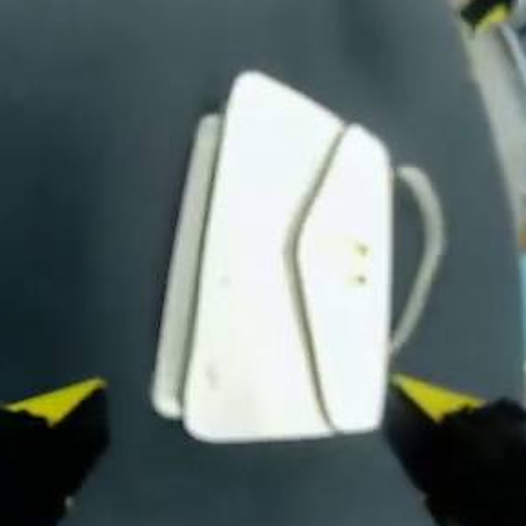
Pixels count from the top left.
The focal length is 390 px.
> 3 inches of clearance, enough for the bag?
Nope
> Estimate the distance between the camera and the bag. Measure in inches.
7.8 inches
